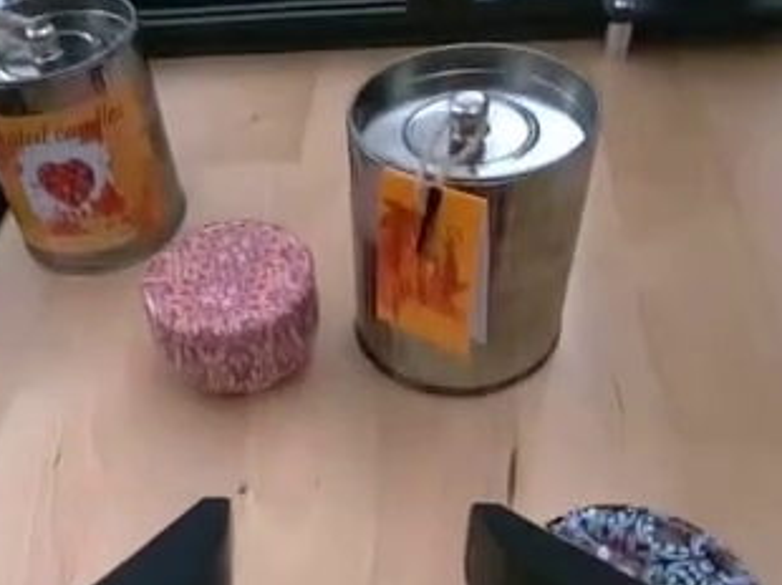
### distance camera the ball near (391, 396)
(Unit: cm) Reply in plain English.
No ball in view, so I can't say.

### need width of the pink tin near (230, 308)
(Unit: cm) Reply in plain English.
Roughly 5.8 centimeters.

